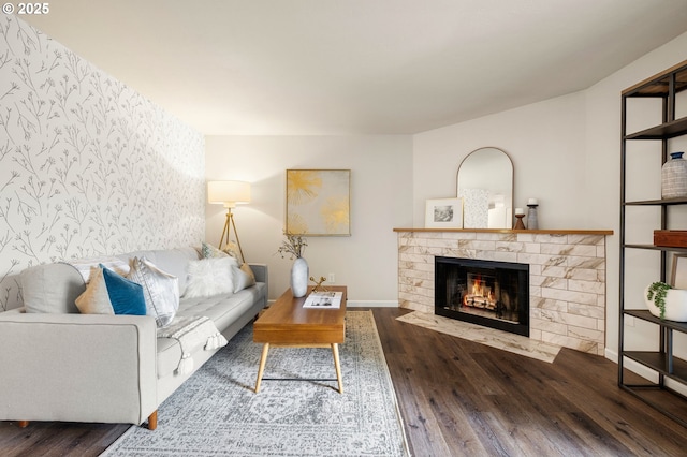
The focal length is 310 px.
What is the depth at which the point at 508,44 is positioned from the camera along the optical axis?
2.09m

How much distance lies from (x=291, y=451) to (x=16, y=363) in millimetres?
1451

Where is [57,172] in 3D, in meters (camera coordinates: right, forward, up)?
(-1.98, 2.13, 0.39)

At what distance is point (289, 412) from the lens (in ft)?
5.96

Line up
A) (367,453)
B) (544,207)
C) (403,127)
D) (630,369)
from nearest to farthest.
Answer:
(367,453) → (630,369) → (544,207) → (403,127)

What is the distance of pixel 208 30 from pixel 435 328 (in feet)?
10.6

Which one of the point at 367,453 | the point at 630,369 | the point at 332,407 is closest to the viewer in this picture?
the point at 367,453

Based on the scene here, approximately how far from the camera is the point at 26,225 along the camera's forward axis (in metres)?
1.93

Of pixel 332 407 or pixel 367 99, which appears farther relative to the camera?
pixel 367 99

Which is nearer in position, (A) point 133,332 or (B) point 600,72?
(A) point 133,332

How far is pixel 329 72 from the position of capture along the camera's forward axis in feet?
8.07

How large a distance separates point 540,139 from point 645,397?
2315 millimetres

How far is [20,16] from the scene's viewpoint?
183 centimetres

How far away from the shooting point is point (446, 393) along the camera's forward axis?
6.63ft

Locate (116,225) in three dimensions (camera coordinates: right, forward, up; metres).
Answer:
(-1.97, 2.66, 0.02)

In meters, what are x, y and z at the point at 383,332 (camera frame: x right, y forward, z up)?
(0.41, 3.16, -1.07)

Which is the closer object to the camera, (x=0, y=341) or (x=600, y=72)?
(x=0, y=341)

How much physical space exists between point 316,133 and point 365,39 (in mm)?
2103

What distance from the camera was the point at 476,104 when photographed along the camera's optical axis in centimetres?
317

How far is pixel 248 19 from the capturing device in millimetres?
1837

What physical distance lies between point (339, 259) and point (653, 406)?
3.07m

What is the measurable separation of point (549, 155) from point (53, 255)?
4276 millimetres

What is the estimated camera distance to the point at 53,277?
1796 millimetres
